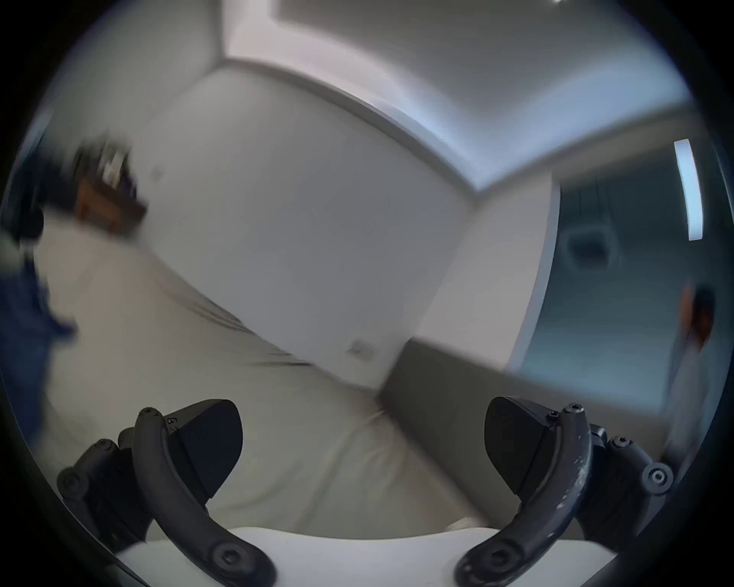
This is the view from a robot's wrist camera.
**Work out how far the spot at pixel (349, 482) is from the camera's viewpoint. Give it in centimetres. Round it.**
approx. 42 cm

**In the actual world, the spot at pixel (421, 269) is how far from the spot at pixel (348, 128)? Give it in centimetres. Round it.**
approx. 129 cm

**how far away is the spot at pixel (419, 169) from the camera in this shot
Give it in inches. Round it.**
approx. 62 in

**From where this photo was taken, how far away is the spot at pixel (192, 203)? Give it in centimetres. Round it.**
approx. 115 cm

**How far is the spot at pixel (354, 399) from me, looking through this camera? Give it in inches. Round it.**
approx. 43 in

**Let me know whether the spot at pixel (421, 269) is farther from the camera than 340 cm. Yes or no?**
no

